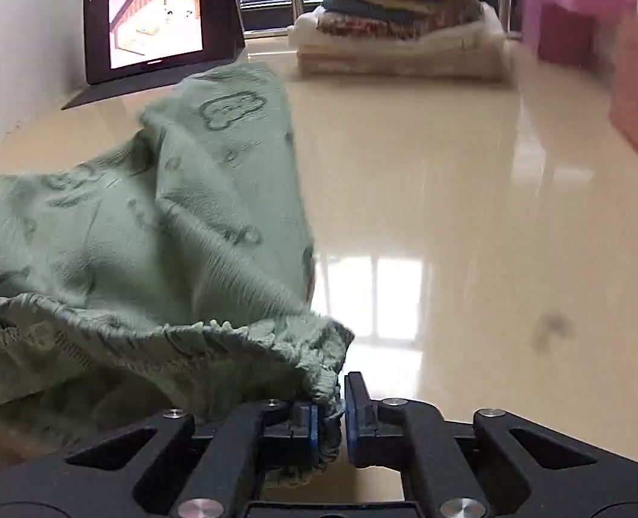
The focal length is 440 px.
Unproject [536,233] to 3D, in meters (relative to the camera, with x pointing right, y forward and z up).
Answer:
(0.135, 0.257, 0.017)

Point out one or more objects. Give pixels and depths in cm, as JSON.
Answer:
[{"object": "waistband", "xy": [194, 337], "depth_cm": 11.8}]

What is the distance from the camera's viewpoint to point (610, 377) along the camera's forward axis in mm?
170

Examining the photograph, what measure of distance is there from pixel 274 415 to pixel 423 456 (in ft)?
0.122

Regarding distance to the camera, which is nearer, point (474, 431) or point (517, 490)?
point (517, 490)

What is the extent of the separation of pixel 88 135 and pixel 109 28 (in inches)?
12.89

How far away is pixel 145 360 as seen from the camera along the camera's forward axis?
0.122 meters

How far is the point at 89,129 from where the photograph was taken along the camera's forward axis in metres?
0.493

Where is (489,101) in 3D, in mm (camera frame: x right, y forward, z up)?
(180, 434, 169)

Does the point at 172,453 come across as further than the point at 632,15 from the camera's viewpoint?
No

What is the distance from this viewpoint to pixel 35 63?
0.602 m

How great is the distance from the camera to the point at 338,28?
0.490 meters

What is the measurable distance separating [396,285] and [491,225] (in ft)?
0.268

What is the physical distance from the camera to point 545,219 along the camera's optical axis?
0.876 feet

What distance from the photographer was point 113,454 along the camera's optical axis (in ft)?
0.233

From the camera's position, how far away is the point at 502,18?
680 mm

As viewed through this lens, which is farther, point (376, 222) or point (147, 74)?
point (147, 74)

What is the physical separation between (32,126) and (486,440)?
2.383 feet
